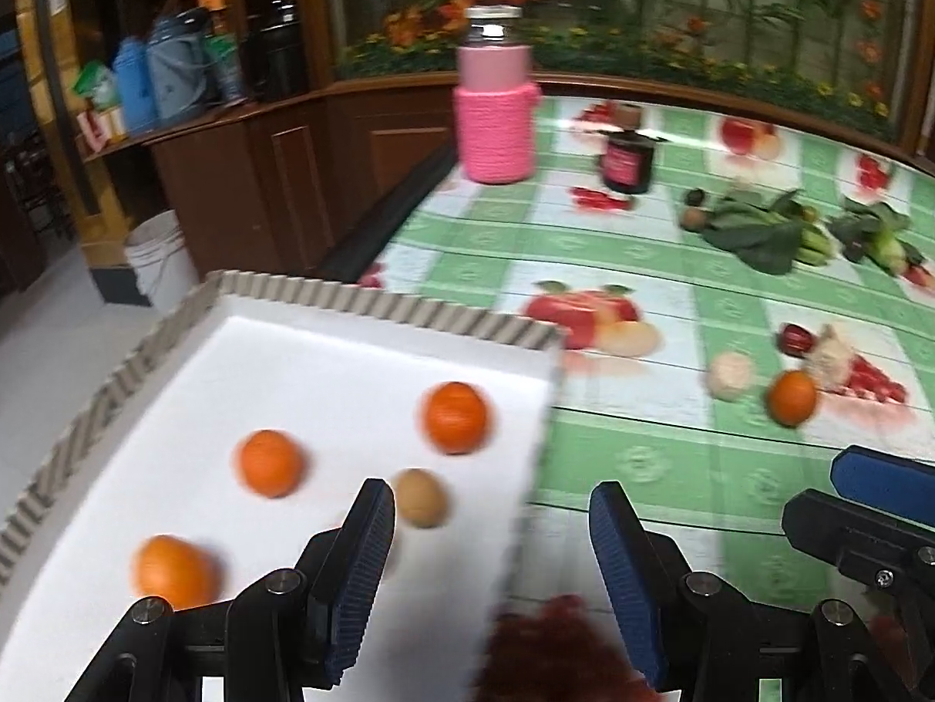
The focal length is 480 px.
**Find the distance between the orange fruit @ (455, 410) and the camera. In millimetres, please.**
205

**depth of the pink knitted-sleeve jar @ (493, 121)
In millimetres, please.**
410

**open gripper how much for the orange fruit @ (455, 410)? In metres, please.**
0.030

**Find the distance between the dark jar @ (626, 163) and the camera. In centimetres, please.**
42.5

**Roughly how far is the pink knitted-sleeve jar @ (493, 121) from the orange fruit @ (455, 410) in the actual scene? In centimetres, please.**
33.3

